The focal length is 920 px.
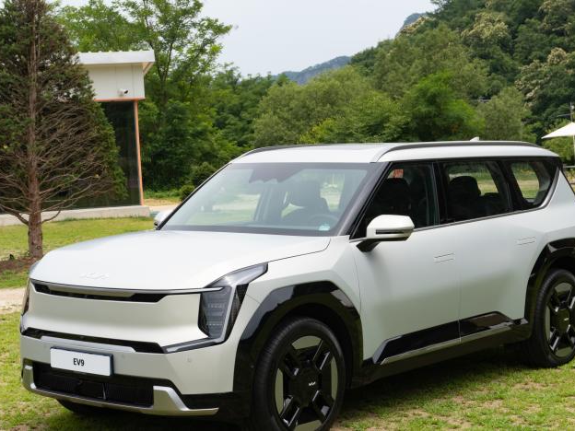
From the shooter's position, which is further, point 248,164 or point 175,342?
point 248,164

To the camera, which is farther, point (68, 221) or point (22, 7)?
point (68, 221)

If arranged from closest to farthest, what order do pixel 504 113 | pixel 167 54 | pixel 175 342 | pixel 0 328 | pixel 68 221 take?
1. pixel 175 342
2. pixel 0 328
3. pixel 68 221
4. pixel 167 54
5. pixel 504 113

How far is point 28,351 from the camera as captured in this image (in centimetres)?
536

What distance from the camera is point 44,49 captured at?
55.4 ft

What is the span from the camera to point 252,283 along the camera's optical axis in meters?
4.95

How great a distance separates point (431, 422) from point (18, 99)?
12.7 m

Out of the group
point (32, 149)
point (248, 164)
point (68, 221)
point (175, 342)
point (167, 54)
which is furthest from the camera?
point (167, 54)

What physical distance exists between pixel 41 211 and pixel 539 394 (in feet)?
41.1

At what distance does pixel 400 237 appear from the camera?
5.54 meters

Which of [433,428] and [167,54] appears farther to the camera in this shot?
[167,54]

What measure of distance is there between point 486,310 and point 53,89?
39.8ft

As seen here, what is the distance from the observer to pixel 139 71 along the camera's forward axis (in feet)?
101

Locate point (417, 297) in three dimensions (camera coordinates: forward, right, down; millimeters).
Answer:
(5985, 850, 532)

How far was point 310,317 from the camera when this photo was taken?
17.7 feet

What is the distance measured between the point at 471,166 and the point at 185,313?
2922mm

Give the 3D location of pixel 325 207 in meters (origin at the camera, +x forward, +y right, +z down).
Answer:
(5.94, 0.25, -0.05)

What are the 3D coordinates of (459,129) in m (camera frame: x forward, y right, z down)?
(54.50, 10.21, -5.12)

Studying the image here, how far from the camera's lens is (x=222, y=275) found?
16.1ft

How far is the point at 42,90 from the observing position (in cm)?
1678

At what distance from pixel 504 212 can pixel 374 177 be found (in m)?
1.51

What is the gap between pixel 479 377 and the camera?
7037mm

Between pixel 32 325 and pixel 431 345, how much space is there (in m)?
2.56
